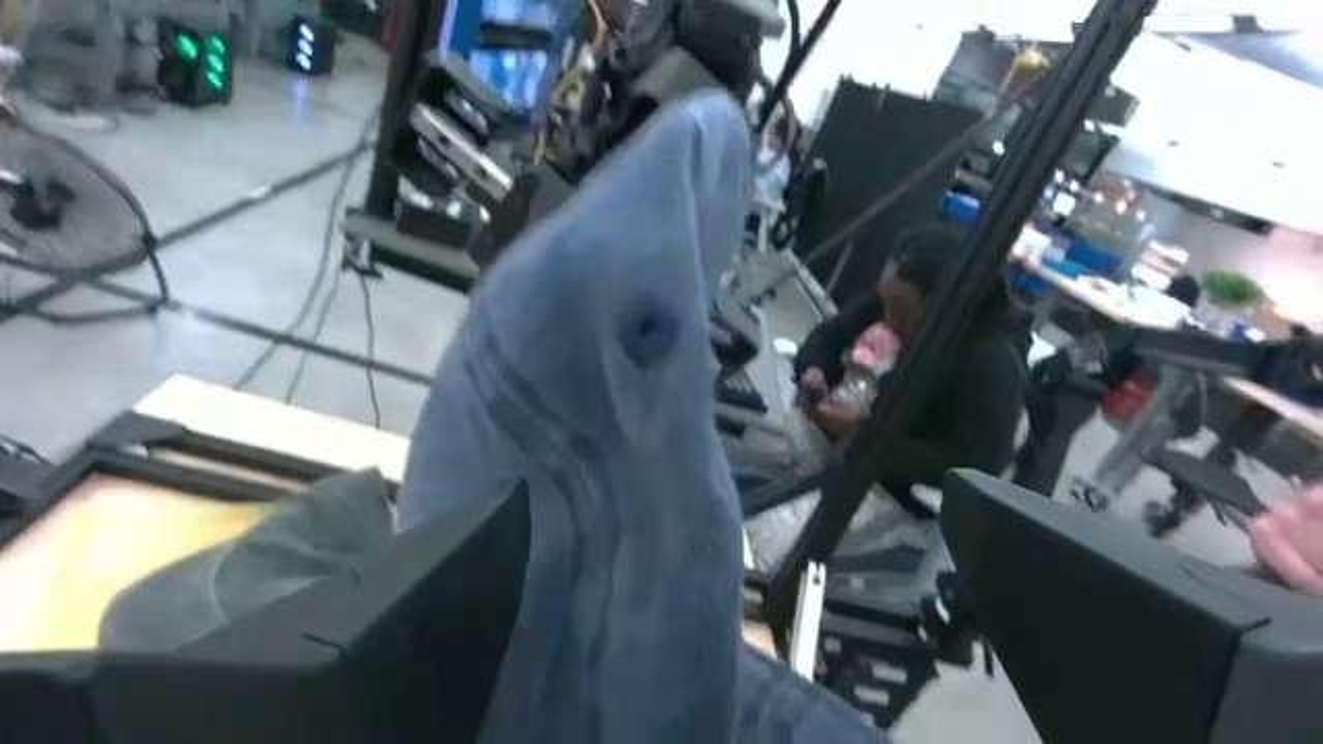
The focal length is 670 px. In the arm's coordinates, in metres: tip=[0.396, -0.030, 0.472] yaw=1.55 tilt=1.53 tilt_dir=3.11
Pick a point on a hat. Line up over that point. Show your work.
Hat: at (619, 414)
Going straight down, the gripper lands at: (725, 501)
Error right in the image ≈ -0.021 m
Error up in the image ≈ 0.004 m
Image right, in the arm's axes = (cos(yaw), sin(yaw)) = (cos(1.55), sin(1.55)) = (0.021, 1.000)
Image up, in the arm's axes = (-sin(yaw), cos(yaw)) = (-1.000, 0.021)
Move = error right × image right + error up × image up = -0.021 × (0.021, 1.000) + 0.004 × (-1.000, 0.021) = (-0.004, -0.021) m
Goal = tip + move = (0.396, -0.030) + (-0.004, -0.021) = (0.392, -0.051) m
Distance to move = √((-0.004)² + (-0.021)²) = 0.021 m
Already lined up (within 0.02 m)? 0.021 ≥ 0.02, so no
